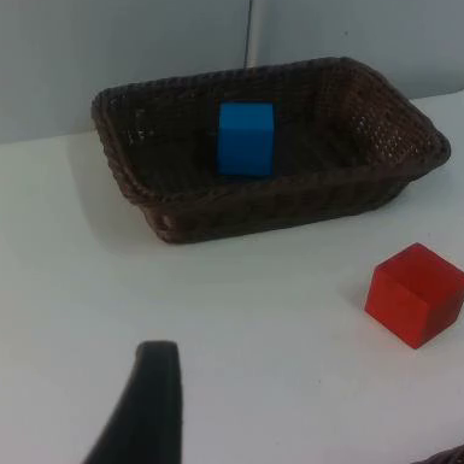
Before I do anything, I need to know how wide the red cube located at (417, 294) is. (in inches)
about 2.9 in

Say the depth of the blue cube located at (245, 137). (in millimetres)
about 666 mm

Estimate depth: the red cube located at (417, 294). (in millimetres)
about 532 mm

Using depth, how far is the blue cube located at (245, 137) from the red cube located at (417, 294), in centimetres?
about 20.8 cm

